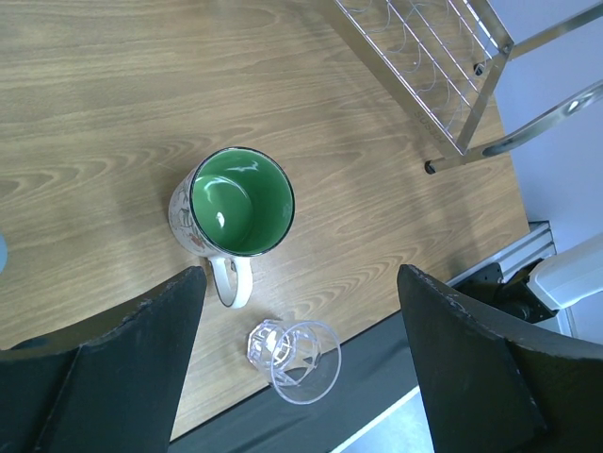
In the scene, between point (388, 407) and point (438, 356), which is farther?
point (388, 407)

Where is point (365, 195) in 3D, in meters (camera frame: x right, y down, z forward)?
(0.091, -0.046, 0.541)

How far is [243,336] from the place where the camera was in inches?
17.07

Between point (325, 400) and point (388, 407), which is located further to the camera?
point (388, 407)

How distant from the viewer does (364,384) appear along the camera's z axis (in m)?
0.506

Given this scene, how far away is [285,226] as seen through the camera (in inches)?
13.90

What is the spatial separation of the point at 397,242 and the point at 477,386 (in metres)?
0.495

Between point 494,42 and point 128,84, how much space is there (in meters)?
0.619

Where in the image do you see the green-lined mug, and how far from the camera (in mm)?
[241, 202], 432 mm

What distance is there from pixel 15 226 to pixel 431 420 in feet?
1.256

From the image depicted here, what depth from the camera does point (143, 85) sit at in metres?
0.401

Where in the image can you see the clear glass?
(294,352)

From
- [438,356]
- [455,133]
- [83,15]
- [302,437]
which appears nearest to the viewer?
[438,356]

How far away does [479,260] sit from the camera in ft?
2.156

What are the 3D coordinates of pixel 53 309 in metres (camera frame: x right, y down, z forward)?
(-0.237, 0.078, 0.344)

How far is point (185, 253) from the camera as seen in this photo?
16.08 inches

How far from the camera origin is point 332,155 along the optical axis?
0.519 meters

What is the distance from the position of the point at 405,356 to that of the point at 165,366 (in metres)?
0.506

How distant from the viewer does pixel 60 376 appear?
0.062 meters
